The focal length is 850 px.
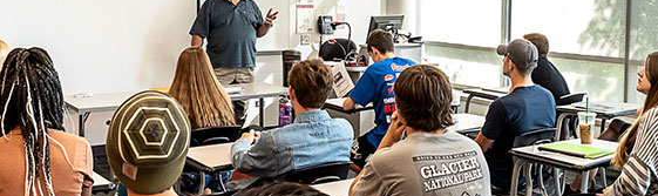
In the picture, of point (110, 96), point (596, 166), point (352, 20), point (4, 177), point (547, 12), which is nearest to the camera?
point (4, 177)

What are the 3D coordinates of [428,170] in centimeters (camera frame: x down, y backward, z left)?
(23, -268, -32)

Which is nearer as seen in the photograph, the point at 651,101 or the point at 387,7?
the point at 651,101

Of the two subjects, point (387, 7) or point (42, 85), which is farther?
point (387, 7)

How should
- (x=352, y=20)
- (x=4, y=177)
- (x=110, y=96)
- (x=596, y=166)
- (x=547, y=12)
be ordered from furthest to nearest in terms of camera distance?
(x=352, y=20) → (x=547, y=12) → (x=110, y=96) → (x=596, y=166) → (x=4, y=177)

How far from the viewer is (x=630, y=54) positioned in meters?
6.40

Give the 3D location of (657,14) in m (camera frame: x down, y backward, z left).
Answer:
(-0.63, -6.17, -2.47)

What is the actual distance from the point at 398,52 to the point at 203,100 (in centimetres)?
408

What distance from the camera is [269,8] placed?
26.4 feet

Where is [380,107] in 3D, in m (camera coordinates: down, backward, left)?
(0.06, -5.04, -0.31)

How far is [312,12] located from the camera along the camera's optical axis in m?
8.31

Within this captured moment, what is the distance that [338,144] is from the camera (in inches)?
146

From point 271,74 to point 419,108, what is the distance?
18.1ft

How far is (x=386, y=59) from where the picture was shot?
5180 mm

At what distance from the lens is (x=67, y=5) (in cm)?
698

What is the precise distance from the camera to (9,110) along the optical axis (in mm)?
2994

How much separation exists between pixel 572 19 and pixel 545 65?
1715 millimetres

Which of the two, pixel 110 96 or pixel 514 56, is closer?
pixel 514 56

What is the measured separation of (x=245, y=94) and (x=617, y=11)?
2.96 metres

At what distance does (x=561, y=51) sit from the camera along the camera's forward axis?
7152mm

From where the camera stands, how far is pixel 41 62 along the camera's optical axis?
3086 mm

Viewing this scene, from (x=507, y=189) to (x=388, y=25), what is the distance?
394 cm

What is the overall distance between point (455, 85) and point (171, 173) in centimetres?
681
